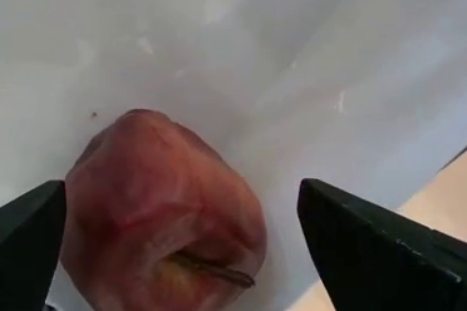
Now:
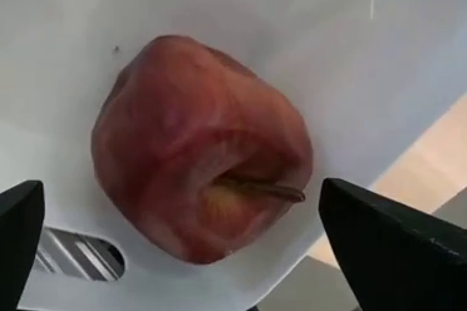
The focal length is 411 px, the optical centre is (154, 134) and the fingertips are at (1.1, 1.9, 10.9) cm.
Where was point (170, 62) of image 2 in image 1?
[140, 135]
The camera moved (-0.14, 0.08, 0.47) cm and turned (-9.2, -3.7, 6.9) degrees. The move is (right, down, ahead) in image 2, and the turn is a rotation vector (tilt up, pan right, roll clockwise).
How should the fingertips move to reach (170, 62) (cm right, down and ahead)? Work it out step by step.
In image 1: (140, 135)
Lens distortion: small
Without the rotation = (140, 135) rotated by (9.2, 3.7, -6.9) degrees = (163, 69)
Shift in x = 163 - 170 = -7 px, too small to triangulate
Depth ≈ 11.9 cm
Right of the camera = (x - centre x) * depth / focal length = (170 - 154) * 11.9 / 411 = 0.5 cm
Down from the camera = (y - centre y) * depth / focal length = (62 - 134) * 11.9 / 411 = -2.1 cm
Offset = (right, down, depth) - fingertips = (0.5, -2.1, 11.9) - (1.1, 1.9, 10.9) = (-0.6, -4.0, 1.0) cm
Would closing now pinch that exact spot? no
